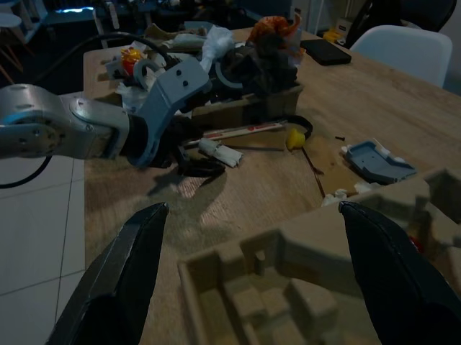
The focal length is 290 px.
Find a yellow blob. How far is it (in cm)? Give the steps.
Pixel: (293, 136)
Endpoints: (287, 137), (305, 144)
Apparent size = sqrt((305 - 287)**2 + (144 - 137)**2) = 19 px
True size ~ 2.7 cm
Depth = focal length * true size / apparent size = 290 * 2.7 / 19 = 41.2 cm
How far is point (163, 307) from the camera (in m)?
0.23
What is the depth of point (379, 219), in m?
0.09
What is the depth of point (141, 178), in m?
0.38
